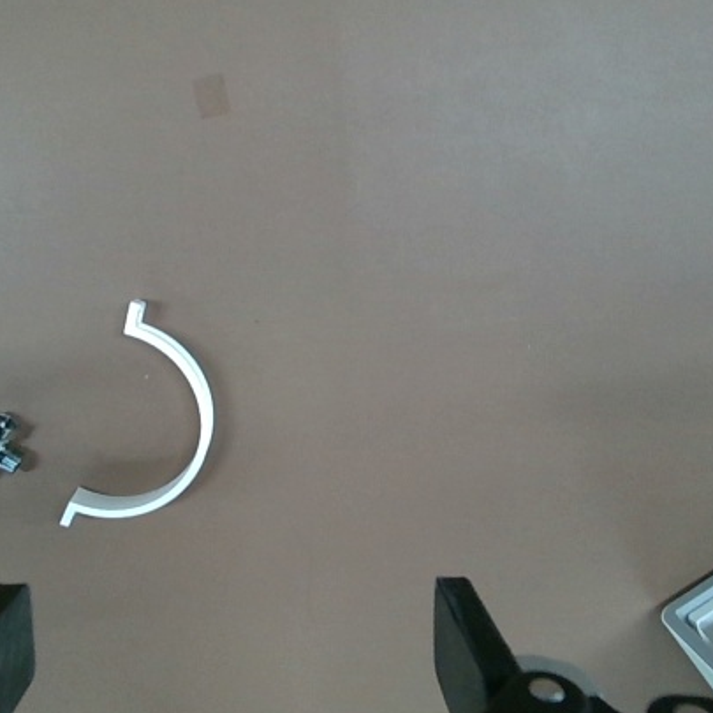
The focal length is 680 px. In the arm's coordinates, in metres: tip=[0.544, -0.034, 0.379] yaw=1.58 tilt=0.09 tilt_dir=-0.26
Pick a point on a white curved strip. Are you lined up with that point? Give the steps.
White curved strip: pixel (88, 502)
Spot straight below the gripper: (278, 334)
Gap right in the picture ≈ -0.156 m
Gap up in the picture ≈ -0.133 m
Picture right, in the arm's axes = (cos(yaw), sin(yaw)) = (cos(1.58), sin(1.58)) = (-0.009, 1.000)
Picture up, in the arm's axes = (-sin(yaw), cos(yaw)) = (-1.000, -0.009)
Move = gap right · picture right + gap up · picture up = -0.156 · (-0.009, 1.000) + (-0.133) · (-1.000, -0.009) = (0.134, -0.155) m
Target = tip + move = (0.544, -0.034) + (0.134, -0.155) = (0.678, -0.189) m
Distance to move = √(0.134² + (-0.155)²) = 0.205 m
Lined up (within 0.02 m)? 0.205 ≥ 0.02, so no
